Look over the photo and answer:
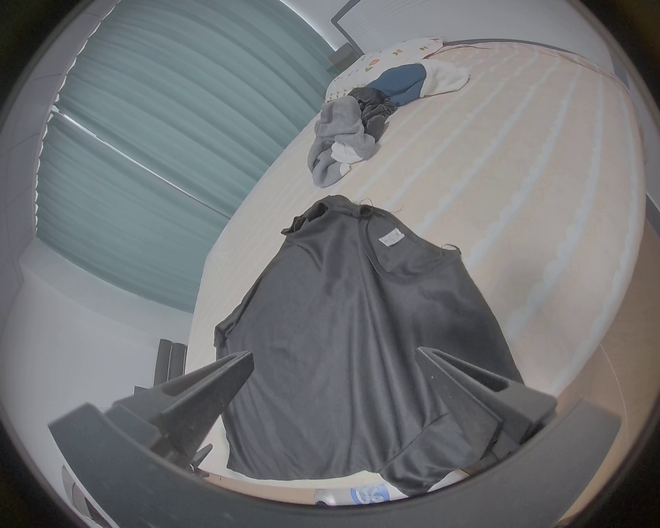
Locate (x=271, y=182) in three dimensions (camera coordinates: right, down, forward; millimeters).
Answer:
(-293, -418, 838)

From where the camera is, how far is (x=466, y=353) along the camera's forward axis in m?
0.125

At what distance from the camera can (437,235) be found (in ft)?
0.644

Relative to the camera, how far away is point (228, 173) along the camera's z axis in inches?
50.31

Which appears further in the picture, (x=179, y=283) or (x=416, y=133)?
(x=179, y=283)

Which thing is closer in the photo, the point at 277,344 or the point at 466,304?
the point at 466,304

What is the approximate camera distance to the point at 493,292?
0.437ft

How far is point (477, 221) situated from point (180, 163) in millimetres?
1807

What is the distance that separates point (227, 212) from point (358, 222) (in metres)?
1.613

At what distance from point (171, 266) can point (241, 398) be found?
79.38 inches

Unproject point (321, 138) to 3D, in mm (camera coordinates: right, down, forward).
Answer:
(-20, -337, 415)

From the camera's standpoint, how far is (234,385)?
70 millimetres

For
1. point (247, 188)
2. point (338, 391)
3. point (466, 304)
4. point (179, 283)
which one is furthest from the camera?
point (179, 283)

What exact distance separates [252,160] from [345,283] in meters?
1.509

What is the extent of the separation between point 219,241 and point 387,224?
1.322 metres

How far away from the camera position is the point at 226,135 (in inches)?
42.44

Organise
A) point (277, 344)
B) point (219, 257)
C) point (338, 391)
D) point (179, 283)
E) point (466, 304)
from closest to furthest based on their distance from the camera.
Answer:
point (466, 304) → point (338, 391) → point (277, 344) → point (219, 257) → point (179, 283)

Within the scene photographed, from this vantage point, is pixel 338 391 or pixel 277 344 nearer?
pixel 338 391

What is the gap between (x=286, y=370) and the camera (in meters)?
0.261

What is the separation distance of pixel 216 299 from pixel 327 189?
631mm

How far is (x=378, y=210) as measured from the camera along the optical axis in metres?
0.258

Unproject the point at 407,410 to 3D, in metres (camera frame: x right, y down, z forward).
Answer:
(0.077, 0.143, 0.136)

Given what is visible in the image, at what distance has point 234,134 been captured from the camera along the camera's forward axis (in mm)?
1096
